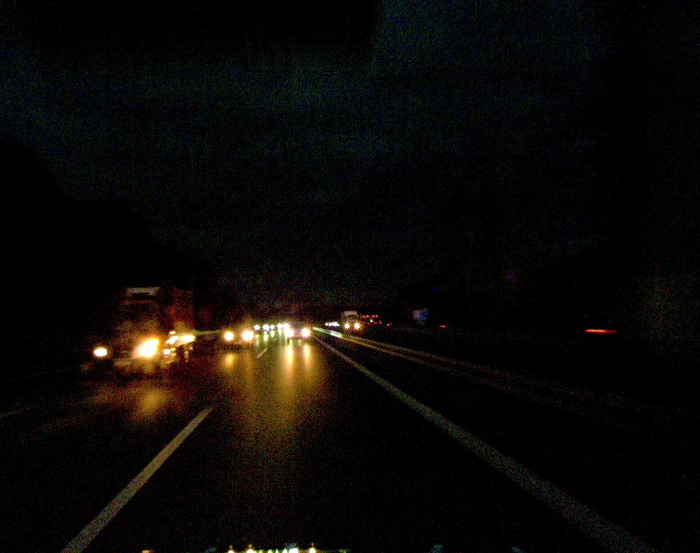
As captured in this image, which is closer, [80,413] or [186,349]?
[80,413]

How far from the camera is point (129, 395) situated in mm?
9841

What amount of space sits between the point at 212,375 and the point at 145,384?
233cm

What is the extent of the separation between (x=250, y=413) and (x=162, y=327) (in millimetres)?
7293

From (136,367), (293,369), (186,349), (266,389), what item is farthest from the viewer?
(186,349)

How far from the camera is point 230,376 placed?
1293cm

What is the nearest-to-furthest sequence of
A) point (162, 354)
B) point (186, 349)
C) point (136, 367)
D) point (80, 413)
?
point (80, 413), point (136, 367), point (162, 354), point (186, 349)

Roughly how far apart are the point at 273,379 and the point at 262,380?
0.34 m

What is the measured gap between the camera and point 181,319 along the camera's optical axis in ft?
52.0

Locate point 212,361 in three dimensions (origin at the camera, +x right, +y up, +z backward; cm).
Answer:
(-594, -359, -1810)

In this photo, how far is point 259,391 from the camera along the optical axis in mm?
10066

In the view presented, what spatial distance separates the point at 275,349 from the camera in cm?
2486

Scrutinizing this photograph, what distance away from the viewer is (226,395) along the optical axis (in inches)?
378

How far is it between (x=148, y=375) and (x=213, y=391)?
14.6 feet

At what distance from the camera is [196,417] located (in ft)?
24.0

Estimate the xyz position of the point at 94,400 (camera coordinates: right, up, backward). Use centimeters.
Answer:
(-581, -278, -911)

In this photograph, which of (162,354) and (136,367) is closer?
(136,367)

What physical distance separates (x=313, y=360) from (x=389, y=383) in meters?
6.76

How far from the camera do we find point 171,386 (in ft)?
36.4

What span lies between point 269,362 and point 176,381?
209 inches

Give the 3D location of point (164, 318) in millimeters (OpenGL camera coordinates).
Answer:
(-6141, -1340, -13821)

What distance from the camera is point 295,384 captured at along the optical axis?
36.5ft

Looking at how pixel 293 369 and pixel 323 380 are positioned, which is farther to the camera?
pixel 293 369
